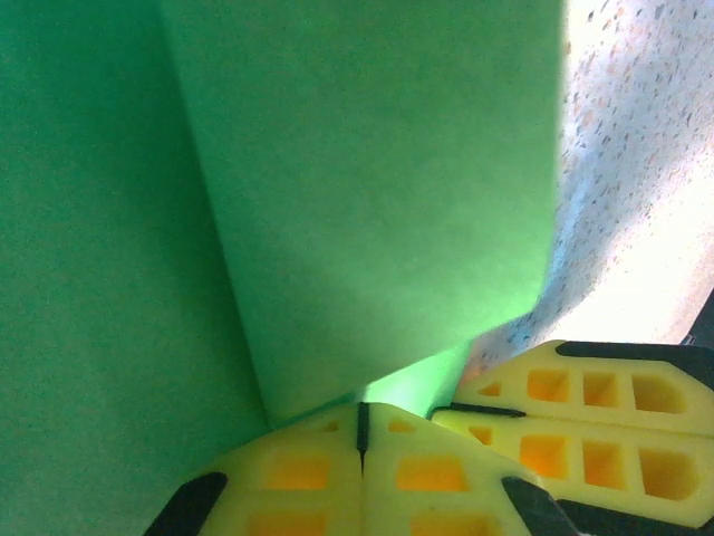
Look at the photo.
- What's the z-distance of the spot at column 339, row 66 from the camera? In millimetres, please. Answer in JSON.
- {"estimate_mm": 56}
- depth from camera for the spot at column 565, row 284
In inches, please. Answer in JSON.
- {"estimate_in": 5.9}
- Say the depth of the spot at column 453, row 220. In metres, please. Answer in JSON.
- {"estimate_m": 0.085}
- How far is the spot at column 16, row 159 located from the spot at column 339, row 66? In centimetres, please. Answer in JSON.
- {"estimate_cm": 3.7}
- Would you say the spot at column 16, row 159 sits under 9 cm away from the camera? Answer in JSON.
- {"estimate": true}
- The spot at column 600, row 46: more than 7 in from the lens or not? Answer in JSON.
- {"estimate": false}
